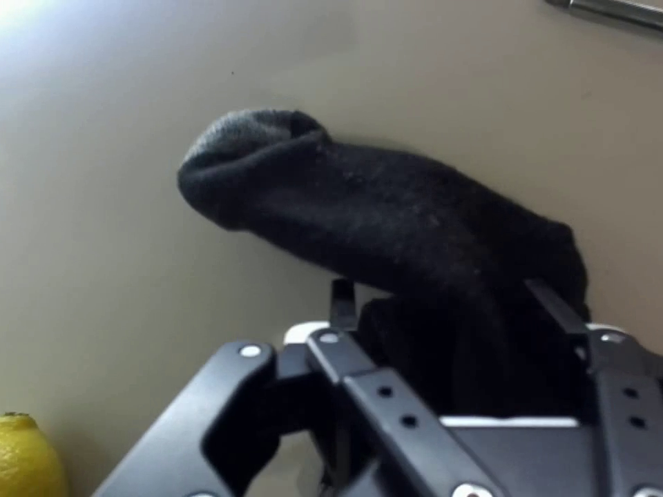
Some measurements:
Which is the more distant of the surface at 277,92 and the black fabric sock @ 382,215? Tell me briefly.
The surface at 277,92 lies farther out.
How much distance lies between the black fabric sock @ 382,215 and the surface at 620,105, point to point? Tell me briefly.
Estimated: 12.1 cm.
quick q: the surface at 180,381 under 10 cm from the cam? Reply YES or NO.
NO
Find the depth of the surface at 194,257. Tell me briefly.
It's roughly 23.2 cm from the lens.
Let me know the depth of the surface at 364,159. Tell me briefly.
I'd estimate 19.7 cm.
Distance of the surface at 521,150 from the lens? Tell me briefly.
21.6 cm.
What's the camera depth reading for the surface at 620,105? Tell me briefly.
Roughly 21.2 cm.
